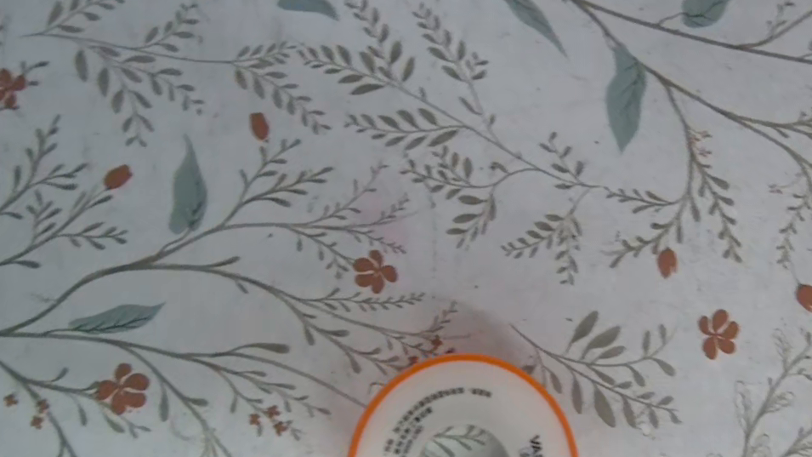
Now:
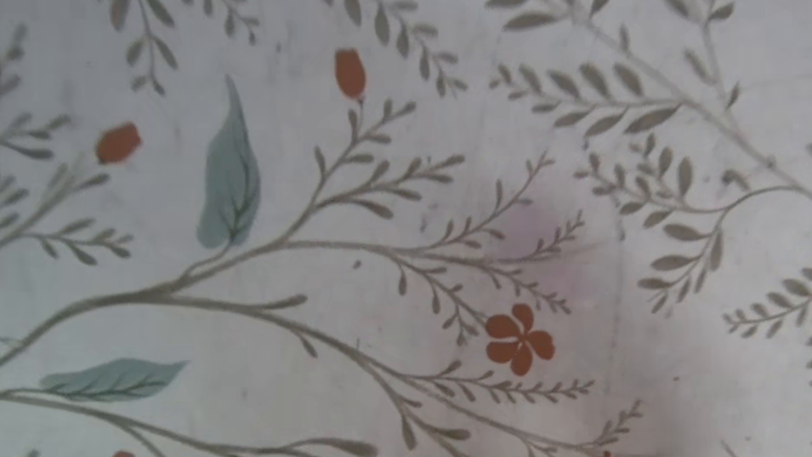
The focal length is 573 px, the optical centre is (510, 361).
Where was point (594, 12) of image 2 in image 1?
[403, 81]
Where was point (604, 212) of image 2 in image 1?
[420, 192]
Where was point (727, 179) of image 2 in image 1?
[493, 167]
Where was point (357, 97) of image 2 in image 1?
[264, 139]
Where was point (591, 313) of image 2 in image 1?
[418, 252]
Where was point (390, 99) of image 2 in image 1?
[285, 139]
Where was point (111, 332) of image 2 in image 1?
[115, 289]
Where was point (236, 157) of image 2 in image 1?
[191, 179]
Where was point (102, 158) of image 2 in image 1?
[108, 186]
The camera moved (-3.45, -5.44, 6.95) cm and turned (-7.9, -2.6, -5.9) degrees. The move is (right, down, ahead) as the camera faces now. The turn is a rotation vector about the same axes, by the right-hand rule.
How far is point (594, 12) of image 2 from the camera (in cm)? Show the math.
In image 1: (403, 81)
Lens distortion: small, but non-square pixels can throw off triangulation
Depth by eye ≈ 11.7 cm
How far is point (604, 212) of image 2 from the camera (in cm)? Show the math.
In image 1: (420, 192)
Lens distortion: small, but non-square pixels can throw off triangulation
Depth by eye ≈ 11.9 cm
